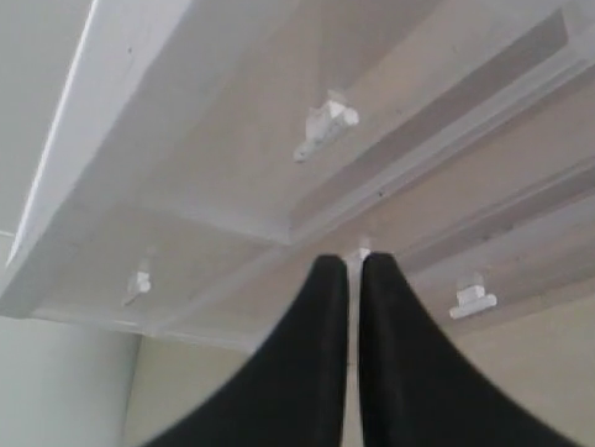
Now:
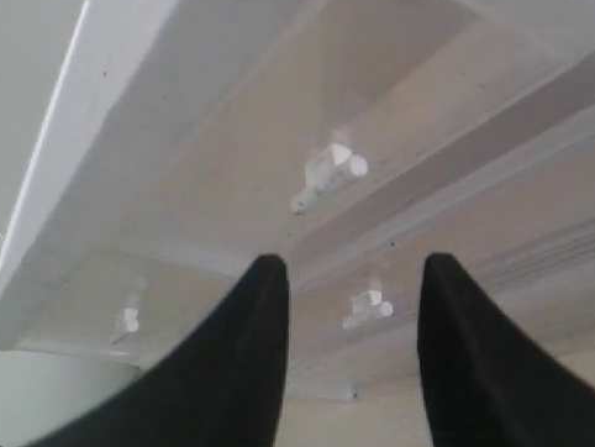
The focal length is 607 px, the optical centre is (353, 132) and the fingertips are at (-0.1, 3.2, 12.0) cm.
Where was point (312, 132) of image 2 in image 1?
[312, 92]
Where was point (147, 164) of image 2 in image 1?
[174, 117]
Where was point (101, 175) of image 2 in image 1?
[133, 129]
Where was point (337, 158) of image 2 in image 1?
[333, 112]
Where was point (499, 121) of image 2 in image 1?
[470, 80]
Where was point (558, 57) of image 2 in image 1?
[517, 22]
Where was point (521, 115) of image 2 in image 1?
[488, 74]
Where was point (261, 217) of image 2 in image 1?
[266, 173]
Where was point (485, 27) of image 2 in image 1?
[459, 0]
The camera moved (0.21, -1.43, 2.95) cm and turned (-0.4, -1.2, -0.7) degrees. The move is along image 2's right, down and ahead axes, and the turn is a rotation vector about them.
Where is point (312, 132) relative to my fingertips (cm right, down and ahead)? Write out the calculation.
Same point in image 1: (312, 92)
Lens distortion: small
Corrected for the turn = (312, 92) rotated by (0.4, 1.2, 0.7) degrees = (325, 87)
Disparity in y = 87 − 132 = -45 px
Pixels from centre = 87 − 132 = -45 px
Depth = (focal length × move down − pixels from centre × move ahead) / disparity = (607 × (-1.43) − (-45) × 2.95) / (-45) = (-868.01 − (-132.75)) / (-45) = -735.26 / (-45) = 16.3 cm
Right of the camera = (x − centre x) × depth / focal length = (312 − 353) × 16.3 / 607 = -1.1 cm
Down from the camera = (y − centre y) × depth / focal length = (132 − 132) × 16.3 / 607 = 0.0 cm
Offset = (right, down, depth) − fingertips = (-1.1, 0.0, 16.3) − (-0.1, 3.2, 12.0) = (-1.0, -3.2, 4.3) cm
If I closed now, would that point be between the fingertips? no
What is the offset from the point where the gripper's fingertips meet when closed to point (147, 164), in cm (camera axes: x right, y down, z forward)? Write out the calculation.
Same point in image 1: (174, 117)
Lens distortion: small
Corrected for the turn = (174, 117) rotated by (0.4, 1.2, 0.7) degrees = (188, 111)
Disparity in y = 111 − 164 = -53 px
Pixels from centre = 111 − 132 = -21 px
Depth = (focal length × move down − pixels from centre × move ahead) / disparity = (607 × (-1.43) − (-21) × 2.95) / (-53) = (-868.01 − (-61.95)) / (-53) = -806.06 / (-53) = 15.2 cm
Right of the camera = (x − centre x) × depth / focal length = (147 − 353) × 15.2 / 607 = -5.2 cm
Down from the camera = (y − centre y) × depth / focal length = (164 − 132) × 15.2 / 607 = 0.8 cm
Offset = (right, down, depth) − fingertips = (-5.2, 0.8, 15.2) − (-0.1, 3.2, 12.0) = (-5.1, -2.4, 3.2) cm
If I closed now, would that point be between the fingertips? no
